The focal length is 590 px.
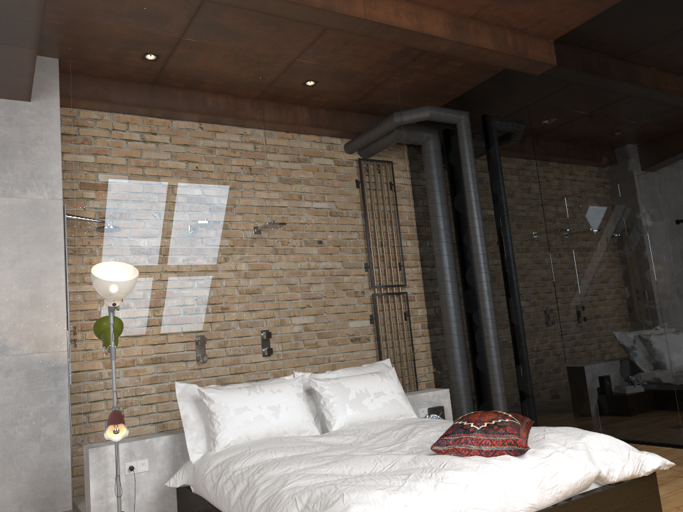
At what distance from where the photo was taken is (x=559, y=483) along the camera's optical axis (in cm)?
257

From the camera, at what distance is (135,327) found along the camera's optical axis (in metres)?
3.96

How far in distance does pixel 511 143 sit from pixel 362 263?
1877 mm

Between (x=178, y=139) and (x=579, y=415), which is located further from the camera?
(x=579, y=415)

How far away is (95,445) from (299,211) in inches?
87.8

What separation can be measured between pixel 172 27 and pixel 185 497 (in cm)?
323

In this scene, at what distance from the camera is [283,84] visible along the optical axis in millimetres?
4893

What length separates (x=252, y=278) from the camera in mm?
4451

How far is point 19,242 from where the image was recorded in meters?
4.25

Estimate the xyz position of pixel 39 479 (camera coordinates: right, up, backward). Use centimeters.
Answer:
(-208, -154, -406)

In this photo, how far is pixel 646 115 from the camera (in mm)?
4416

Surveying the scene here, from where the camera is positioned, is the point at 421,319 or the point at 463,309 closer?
the point at 421,319

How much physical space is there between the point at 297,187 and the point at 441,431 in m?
2.30

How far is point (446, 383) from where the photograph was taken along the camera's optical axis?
633 centimetres

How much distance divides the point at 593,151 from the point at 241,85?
2.88 meters

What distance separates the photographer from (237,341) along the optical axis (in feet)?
14.1

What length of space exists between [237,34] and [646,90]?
122 inches

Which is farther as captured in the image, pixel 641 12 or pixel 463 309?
pixel 463 309

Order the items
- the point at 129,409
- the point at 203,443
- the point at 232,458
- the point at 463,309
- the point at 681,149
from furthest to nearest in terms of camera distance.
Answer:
the point at 463,309, the point at 681,149, the point at 129,409, the point at 203,443, the point at 232,458

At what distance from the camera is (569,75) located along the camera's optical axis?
4.99 meters

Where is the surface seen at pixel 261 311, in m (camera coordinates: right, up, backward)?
(-0.60, -0.41, -4.44)

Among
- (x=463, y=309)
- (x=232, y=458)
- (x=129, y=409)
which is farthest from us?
(x=463, y=309)

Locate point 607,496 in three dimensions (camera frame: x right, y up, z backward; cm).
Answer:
(121, -109, -269)
